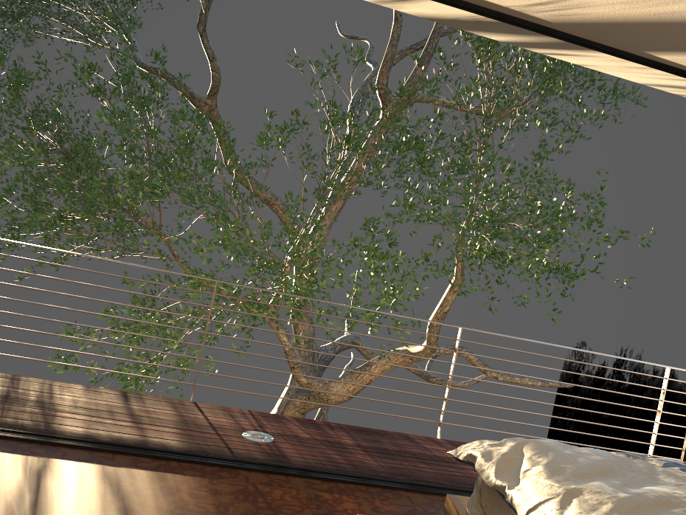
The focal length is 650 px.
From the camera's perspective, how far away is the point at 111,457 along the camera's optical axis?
3055mm

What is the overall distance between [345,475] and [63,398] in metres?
1.63

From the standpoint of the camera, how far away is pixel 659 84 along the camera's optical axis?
4046mm

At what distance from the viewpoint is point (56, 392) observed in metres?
3.82

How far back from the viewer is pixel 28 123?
854cm

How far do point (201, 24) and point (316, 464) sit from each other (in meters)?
8.56

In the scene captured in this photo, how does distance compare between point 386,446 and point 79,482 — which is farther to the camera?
point 386,446

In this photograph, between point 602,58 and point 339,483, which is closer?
point 339,483

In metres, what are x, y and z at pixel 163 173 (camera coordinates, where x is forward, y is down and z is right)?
(7.73, -0.98, -2.07)

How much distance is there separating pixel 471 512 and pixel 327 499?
0.84 meters

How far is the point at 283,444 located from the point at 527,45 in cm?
278

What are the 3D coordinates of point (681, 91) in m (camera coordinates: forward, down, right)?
(4.06, -1.08, 2.20)

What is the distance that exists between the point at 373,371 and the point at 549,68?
18.8 feet

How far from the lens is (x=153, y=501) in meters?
2.69

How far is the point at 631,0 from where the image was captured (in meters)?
2.51

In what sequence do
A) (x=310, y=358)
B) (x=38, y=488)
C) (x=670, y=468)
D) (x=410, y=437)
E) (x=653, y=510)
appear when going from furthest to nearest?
1. (x=310, y=358)
2. (x=410, y=437)
3. (x=38, y=488)
4. (x=670, y=468)
5. (x=653, y=510)

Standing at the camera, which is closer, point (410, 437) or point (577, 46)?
point (577, 46)

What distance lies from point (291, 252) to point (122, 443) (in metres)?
3.97

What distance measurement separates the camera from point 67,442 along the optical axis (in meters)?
3.11

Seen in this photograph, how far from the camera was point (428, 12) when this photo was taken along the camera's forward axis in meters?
3.77

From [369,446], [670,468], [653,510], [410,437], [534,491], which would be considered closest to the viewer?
[653,510]

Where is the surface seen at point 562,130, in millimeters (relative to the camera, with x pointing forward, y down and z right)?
(7858, -1566, 2718)

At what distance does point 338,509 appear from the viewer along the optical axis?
294 cm
